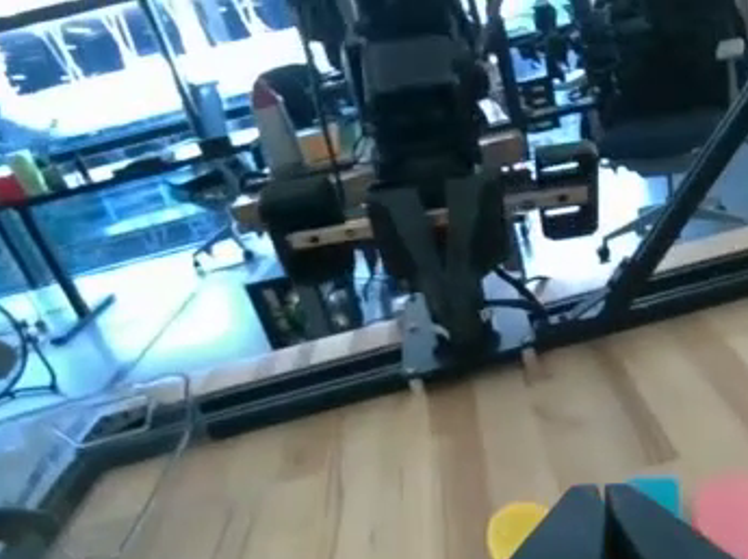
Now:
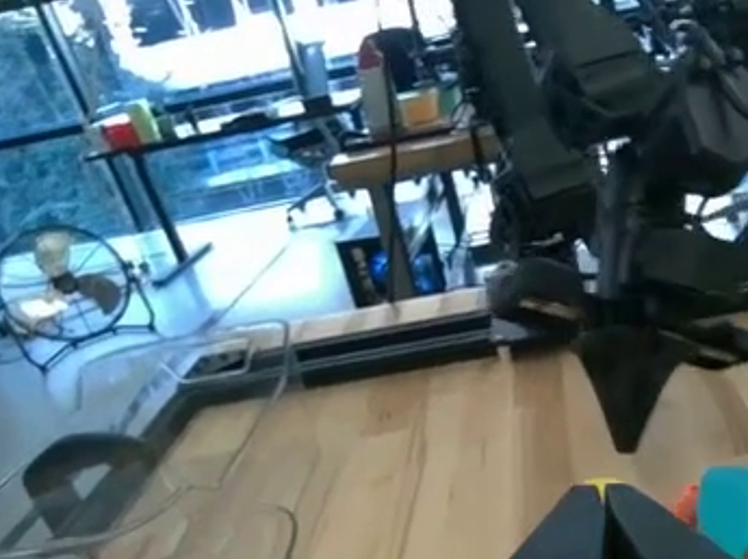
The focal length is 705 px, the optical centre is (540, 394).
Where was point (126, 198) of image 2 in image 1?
[15, 254]
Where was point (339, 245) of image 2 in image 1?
[249, 288]
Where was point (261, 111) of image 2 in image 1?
[156, 155]
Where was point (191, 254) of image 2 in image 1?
[93, 308]
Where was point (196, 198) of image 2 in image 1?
[94, 248]
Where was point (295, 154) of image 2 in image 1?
[198, 197]
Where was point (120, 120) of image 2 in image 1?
[1, 173]
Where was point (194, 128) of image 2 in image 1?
[84, 177]
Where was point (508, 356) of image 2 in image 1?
[421, 388]
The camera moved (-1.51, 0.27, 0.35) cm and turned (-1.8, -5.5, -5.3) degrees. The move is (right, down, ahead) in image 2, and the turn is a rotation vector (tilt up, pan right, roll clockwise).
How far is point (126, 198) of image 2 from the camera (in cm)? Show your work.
In image 1: (15, 254)
Lens distortion: too large to triangulate
Depth: about 402.1 cm
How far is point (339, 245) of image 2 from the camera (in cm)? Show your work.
In image 1: (249, 288)
Lens distortion: small
Corrected for the turn = (249, 288) rotated by (1.8, 5.5, 5.3) degrees = (335, 246)
Shift in x = 335 - 339 = -4 px, too small to triangulate
Depth: about 244.7 cm
